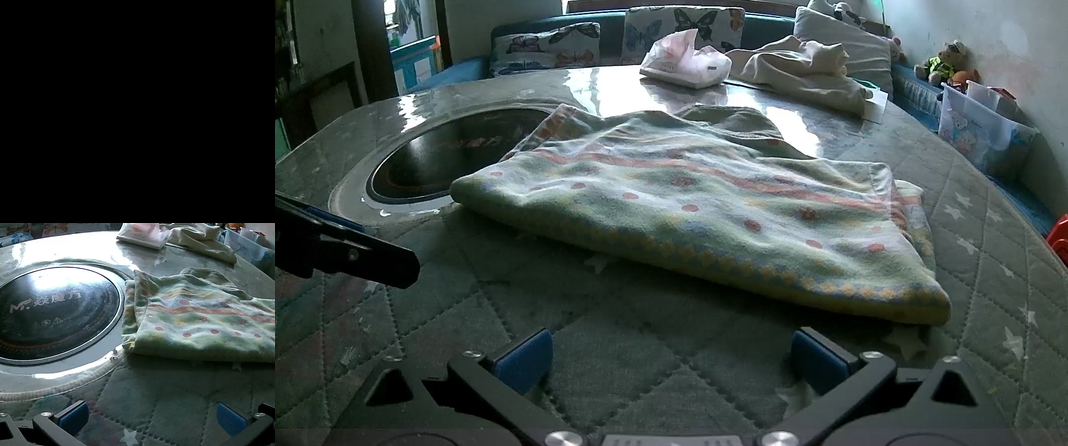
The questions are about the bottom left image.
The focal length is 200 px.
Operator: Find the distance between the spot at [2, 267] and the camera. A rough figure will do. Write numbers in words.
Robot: thirty-five centimetres
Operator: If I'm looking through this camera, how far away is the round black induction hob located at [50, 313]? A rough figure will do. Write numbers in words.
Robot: twenty-five centimetres
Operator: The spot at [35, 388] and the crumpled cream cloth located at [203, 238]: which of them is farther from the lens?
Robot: the crumpled cream cloth located at [203, 238]
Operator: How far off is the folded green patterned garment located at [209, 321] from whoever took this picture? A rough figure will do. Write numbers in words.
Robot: twenty-four centimetres
